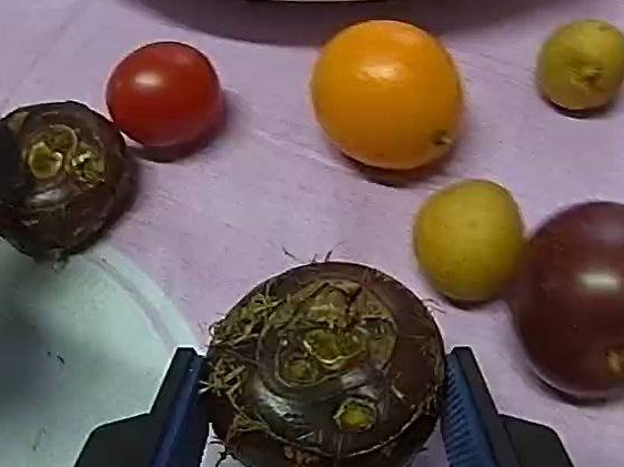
(1) If this image were displayed normally, would the small yellow-green fruit @ (466, 231) show up on the left or right half?
Solution: right
(2) Which way should the small yellow-green fruit @ (466, 231) slide to get farther from the centre of the photo, right or left?
Solution: right
